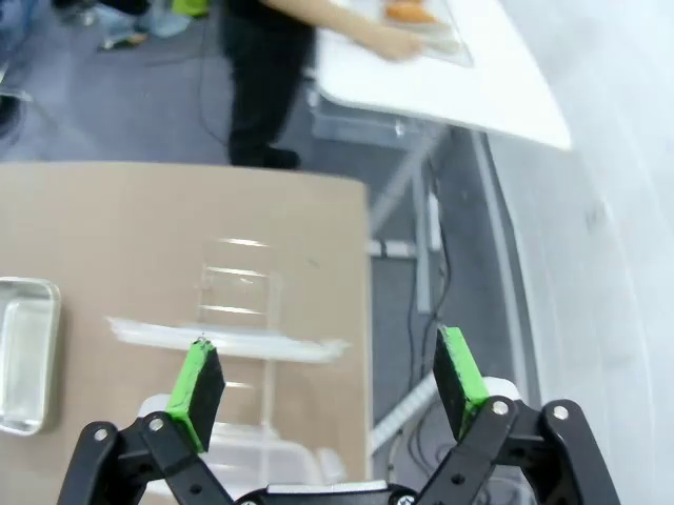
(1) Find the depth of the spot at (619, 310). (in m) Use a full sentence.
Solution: The spot at (619, 310) has a depth from the camera of 1.02 meters.
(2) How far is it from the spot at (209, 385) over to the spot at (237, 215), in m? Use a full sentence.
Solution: A straight line from the spot at (209, 385) to the spot at (237, 215) would be 0.41 meters long.
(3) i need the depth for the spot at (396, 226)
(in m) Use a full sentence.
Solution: The photo places the spot at (396, 226) at a depth of 1.61 meters.
